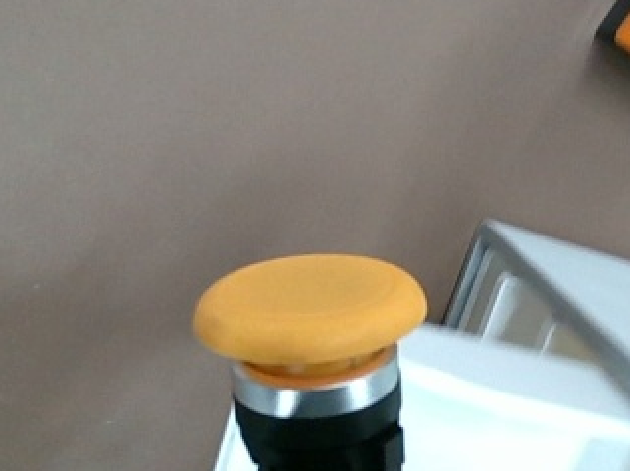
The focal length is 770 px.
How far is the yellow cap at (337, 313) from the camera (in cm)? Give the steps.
Actual size ≈ 3.9 cm
Endpoints: (195, 313), (426, 313)
Apparent size = 426 − 195 = 231 px
Distance = focal length × actual size ÷ apparent size = 770 × 3.9 ÷ 231 = 13.0 cm
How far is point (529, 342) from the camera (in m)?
0.402
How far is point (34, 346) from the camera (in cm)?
52.1
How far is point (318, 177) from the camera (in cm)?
50.2
